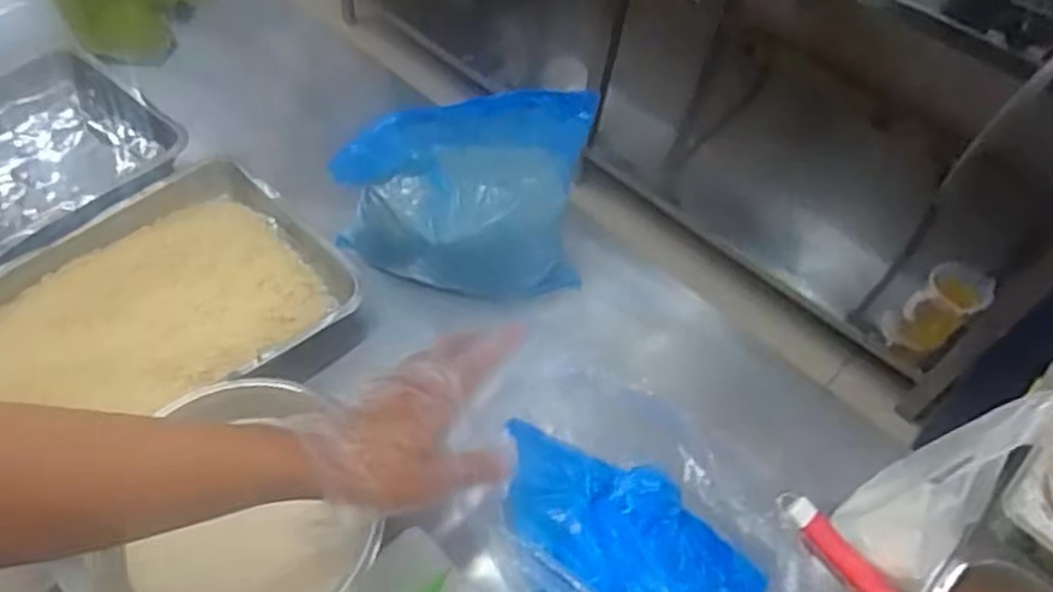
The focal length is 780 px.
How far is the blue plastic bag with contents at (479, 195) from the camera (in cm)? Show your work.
Opposite edges: (329, 165), (578, 165)
Real span ≈ 25.7 cm
Span in pixels = 578 - 329 = 249 px
Depth = focal length * real span / span in pixels = 780 * 25.7 / 249 = 80.5 cm
